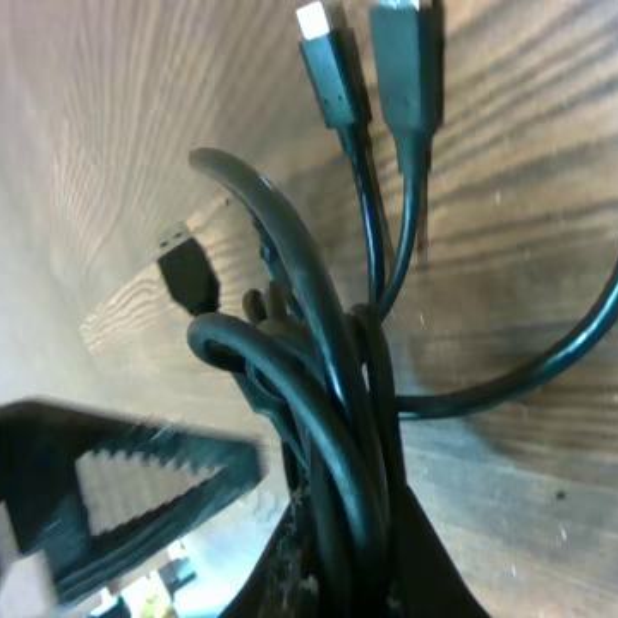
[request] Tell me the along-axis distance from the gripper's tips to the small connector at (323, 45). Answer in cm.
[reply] It's 7.7cm.
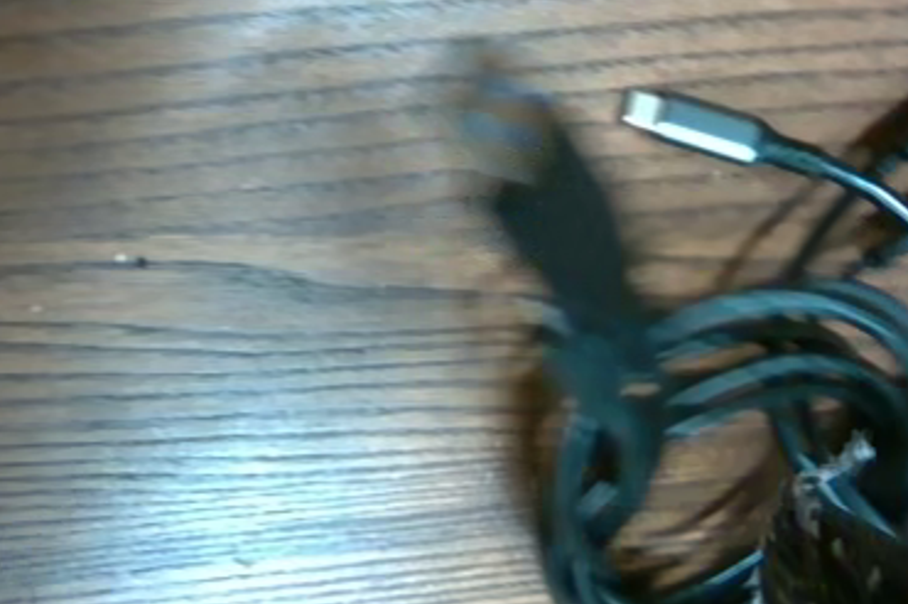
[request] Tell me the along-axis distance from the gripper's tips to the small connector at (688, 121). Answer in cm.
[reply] It's 10.4cm.
